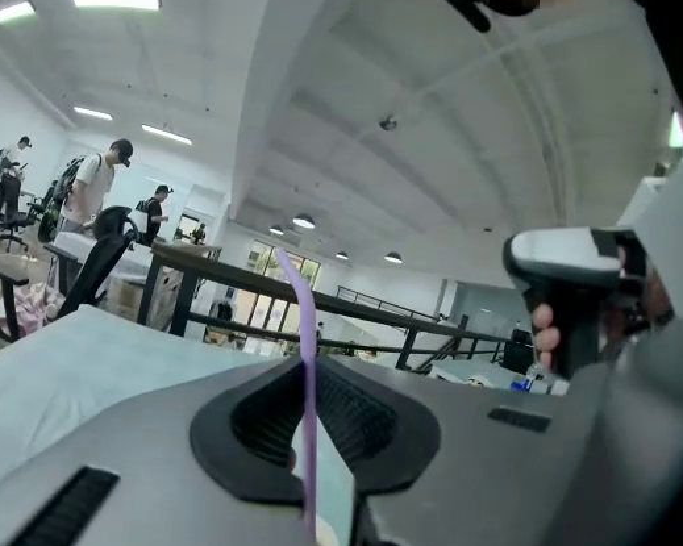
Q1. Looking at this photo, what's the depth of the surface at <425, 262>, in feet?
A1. 20.8 feet

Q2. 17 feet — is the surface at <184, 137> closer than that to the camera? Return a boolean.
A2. true

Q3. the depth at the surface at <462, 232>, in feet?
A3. 18.1 feet

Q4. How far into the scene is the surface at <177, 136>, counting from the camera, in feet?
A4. 8.6 feet

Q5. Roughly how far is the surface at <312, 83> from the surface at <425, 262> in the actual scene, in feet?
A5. 18.8 feet

